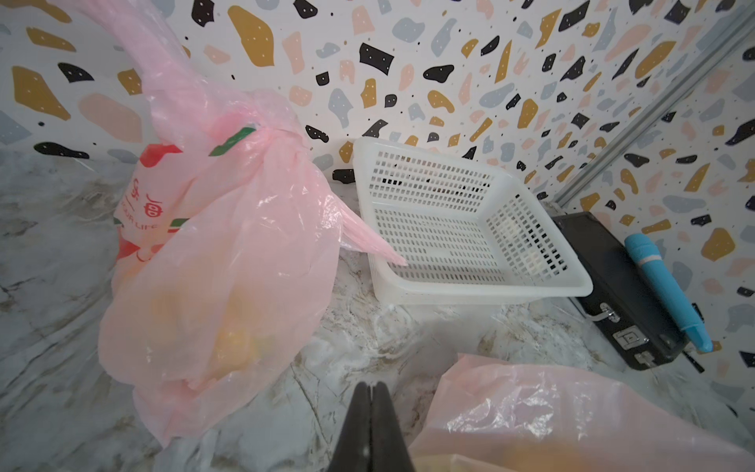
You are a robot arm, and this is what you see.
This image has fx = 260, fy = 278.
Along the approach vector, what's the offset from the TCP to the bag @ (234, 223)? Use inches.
3.5 inches
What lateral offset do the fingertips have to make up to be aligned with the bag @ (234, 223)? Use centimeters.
left by 8.6 centimeters
